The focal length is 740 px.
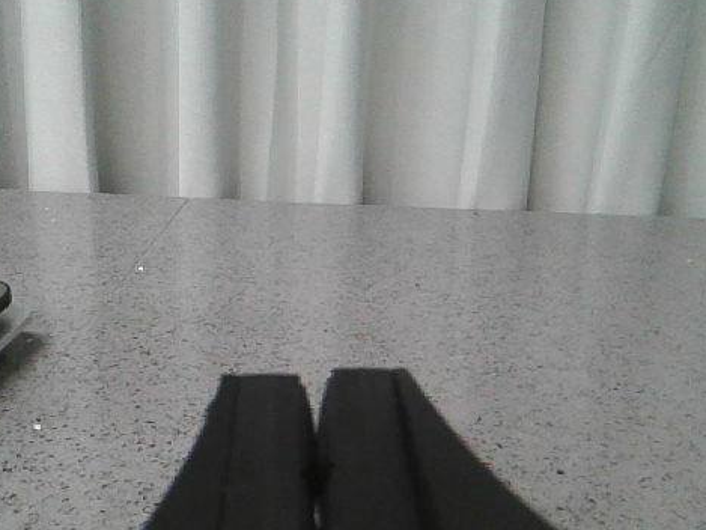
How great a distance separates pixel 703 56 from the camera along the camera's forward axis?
28.34 inches

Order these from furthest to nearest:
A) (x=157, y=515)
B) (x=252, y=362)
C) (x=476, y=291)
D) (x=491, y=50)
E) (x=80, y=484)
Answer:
(x=491, y=50) > (x=476, y=291) > (x=252, y=362) > (x=80, y=484) > (x=157, y=515)

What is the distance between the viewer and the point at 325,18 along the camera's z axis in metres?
0.684

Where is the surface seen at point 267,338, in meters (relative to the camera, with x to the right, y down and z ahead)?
(-0.050, 0.042, 0.431)

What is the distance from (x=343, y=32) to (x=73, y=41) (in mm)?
257

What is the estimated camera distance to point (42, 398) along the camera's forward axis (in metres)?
0.353

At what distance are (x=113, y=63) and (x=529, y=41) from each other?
15.74 inches

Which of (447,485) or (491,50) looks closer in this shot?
(447,485)

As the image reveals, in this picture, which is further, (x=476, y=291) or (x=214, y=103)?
(x=214, y=103)

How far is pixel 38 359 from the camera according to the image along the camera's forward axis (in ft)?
1.280

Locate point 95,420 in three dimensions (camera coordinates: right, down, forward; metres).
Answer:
(-0.118, 0.072, 0.338)

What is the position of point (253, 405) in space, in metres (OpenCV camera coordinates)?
(-0.013, 0.018, 0.097)

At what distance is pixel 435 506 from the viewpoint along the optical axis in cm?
7.6

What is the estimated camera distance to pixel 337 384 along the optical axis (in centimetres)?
10.6

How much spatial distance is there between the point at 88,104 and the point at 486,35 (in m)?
0.383

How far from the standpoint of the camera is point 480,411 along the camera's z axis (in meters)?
0.368

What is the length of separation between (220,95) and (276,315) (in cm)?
32.2

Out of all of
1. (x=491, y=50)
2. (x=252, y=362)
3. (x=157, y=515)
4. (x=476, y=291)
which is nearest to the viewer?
(x=157, y=515)

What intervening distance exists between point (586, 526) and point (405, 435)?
232 millimetres

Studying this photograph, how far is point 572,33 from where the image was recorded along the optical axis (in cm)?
70.0

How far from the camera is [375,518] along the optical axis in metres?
0.080

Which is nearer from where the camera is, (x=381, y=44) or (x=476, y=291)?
(x=476, y=291)

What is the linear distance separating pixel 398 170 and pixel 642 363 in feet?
1.213
